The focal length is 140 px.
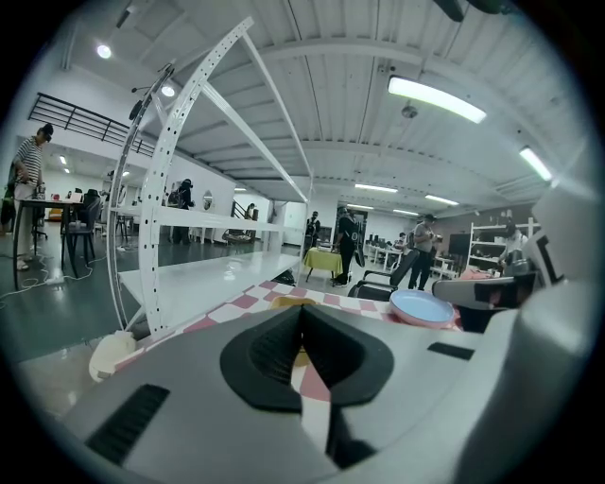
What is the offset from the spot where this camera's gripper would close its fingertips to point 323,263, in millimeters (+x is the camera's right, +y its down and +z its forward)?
(433, 440, 2548)

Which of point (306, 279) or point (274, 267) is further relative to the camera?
point (306, 279)

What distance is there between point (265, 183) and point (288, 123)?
59.4 centimetres

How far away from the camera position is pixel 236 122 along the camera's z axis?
45.1 centimetres

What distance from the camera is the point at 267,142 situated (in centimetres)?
126.3

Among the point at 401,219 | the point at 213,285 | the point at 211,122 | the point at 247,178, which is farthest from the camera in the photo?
the point at 401,219

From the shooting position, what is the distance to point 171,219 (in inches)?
11.99

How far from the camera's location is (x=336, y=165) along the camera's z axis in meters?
3.597

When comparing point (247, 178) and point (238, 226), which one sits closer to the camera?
point (238, 226)

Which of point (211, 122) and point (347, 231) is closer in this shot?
point (211, 122)

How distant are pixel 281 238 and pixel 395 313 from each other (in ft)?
6.817

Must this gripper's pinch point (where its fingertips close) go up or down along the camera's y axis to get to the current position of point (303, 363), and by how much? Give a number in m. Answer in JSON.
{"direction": "down", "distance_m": 0.189}

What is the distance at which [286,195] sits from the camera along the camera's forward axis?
5.619 feet

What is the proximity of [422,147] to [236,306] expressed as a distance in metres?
3.552

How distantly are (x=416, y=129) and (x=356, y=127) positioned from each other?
1.012 m

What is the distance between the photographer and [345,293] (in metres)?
2.378

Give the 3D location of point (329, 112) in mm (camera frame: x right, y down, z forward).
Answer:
(459, -1981, 1812)

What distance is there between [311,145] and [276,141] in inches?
69.34

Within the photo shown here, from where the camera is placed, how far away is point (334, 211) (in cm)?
497.1

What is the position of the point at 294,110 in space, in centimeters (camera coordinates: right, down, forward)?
(-9.8, -205.6, 184.1)

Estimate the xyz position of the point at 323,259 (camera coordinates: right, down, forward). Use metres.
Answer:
(0.440, 0.420, 2.658)

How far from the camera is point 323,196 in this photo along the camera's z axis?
197.38 inches

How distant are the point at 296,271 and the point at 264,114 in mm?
1974

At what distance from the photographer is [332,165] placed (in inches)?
142.67

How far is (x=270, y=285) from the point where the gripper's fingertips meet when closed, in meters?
0.529

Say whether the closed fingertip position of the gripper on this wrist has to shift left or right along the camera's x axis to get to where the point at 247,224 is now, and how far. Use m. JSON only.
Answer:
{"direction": "left", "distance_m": 0.271}

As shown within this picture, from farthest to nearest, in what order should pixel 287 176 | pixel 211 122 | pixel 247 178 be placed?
pixel 247 178 → pixel 287 176 → pixel 211 122
